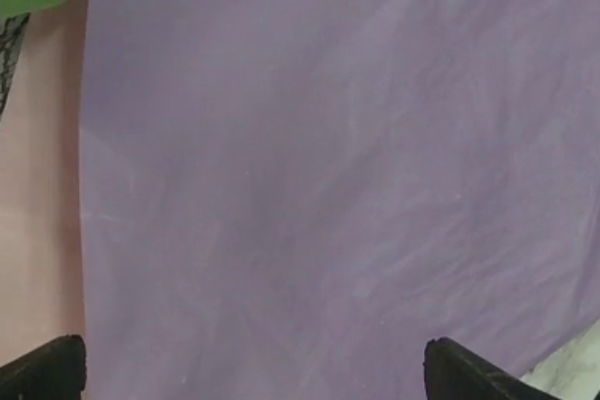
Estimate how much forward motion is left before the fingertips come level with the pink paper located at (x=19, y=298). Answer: ~6.9 centimetres
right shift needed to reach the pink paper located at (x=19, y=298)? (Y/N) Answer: N
